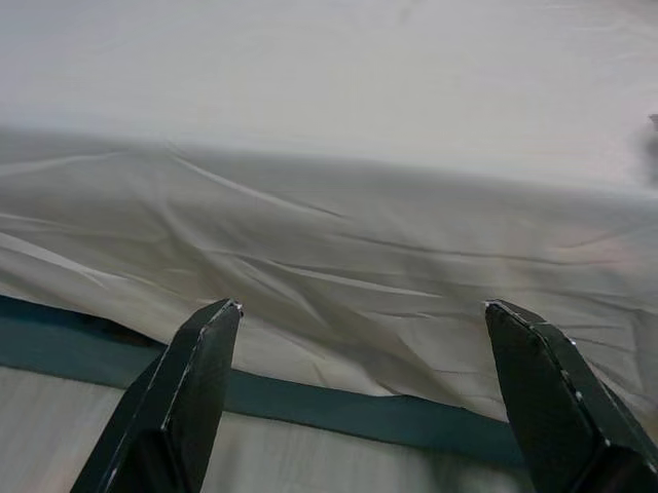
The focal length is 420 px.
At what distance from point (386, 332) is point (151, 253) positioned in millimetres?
164

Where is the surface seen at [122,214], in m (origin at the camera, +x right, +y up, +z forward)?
(-0.129, 0.018, 0.253)

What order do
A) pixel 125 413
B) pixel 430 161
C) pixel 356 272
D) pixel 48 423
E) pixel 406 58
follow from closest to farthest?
1. pixel 125 413
2. pixel 430 161
3. pixel 356 272
4. pixel 406 58
5. pixel 48 423

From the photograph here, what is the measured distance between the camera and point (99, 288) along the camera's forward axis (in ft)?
0.991

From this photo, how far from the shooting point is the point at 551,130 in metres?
0.234

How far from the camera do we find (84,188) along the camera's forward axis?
0.246 metres

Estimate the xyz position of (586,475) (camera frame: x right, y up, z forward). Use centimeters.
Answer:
(4.2, -3.9, 7.0)

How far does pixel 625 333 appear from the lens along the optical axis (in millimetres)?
246

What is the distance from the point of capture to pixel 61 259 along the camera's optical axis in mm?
288

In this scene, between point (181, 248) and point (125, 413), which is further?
point (181, 248)

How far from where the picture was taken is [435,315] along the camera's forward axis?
0.262 meters

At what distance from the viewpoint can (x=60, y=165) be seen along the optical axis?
241 millimetres

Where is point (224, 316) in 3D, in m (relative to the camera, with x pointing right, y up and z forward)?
(-0.026, -0.017, 0.099)

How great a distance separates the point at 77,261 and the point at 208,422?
25.6 cm

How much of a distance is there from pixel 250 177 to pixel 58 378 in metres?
0.528

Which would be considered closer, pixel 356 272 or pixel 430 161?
pixel 430 161

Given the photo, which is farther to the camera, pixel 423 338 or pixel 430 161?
pixel 423 338

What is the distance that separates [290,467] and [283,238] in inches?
15.39

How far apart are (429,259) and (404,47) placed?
0.547ft

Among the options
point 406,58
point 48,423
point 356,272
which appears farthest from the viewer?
point 48,423

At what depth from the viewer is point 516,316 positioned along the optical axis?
95 millimetres

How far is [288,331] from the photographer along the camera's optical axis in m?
0.309

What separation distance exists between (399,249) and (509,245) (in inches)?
2.29
